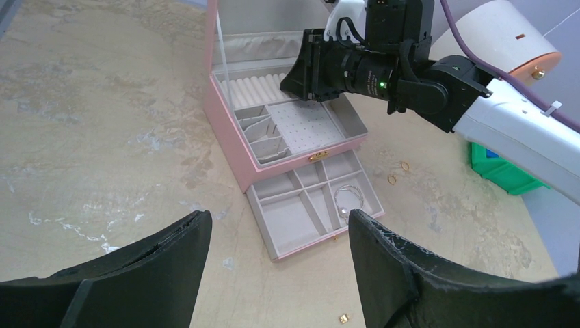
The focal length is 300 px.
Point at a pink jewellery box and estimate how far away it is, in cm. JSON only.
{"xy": [288, 139], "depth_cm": 44.7}
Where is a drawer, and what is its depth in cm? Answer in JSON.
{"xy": [297, 199], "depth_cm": 48.2}
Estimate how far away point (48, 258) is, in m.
0.33
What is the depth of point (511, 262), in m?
0.64
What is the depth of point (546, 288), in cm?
3.8
